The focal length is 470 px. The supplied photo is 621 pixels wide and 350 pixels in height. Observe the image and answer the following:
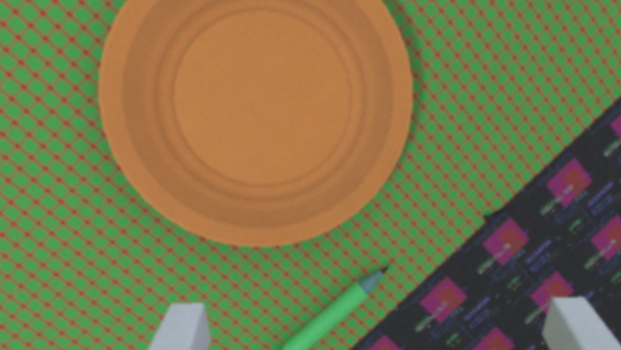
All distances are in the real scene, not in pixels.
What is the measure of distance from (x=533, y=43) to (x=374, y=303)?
0.275m

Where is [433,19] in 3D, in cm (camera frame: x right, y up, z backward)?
(10.3, 12.9, -38.5)

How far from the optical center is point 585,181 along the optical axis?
1.262m

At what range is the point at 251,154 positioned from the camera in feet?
1.289

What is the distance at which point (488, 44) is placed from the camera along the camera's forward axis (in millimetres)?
396

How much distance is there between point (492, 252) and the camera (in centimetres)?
128.4

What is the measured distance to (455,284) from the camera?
129.6cm

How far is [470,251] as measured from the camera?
127.4 cm

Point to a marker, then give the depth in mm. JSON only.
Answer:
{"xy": [326, 321], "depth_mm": 428}

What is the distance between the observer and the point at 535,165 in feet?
1.414

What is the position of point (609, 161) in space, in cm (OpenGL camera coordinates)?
(82.5, 3.6, -125.5)

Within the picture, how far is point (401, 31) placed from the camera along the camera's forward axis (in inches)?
15.14

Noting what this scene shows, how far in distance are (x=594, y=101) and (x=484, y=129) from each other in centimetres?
11.0

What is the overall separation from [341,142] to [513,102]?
160mm

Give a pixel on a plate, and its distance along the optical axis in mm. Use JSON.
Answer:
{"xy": [255, 91], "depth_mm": 380}
